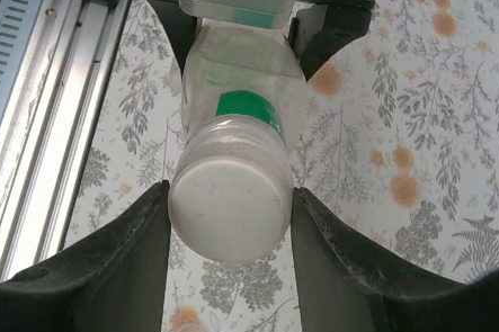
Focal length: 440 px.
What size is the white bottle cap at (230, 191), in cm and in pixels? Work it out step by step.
Real span ≈ 5.0 cm
Edge pixels: (230, 116), (230, 261)
Span in the image = 261 − 116 = 145 px
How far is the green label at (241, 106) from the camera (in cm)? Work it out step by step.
Real span ≈ 2.6 cm
Edge pixels: (219, 98), (281, 120)
Span in the image = √((281 − 219)² + (120 − 98)²) = 66 px
Distance from the camera = focal length × real span / span in the image = 440 × 2.6 / 66 = 17.3 cm
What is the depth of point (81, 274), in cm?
7.7
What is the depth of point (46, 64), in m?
0.48
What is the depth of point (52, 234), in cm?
44.3
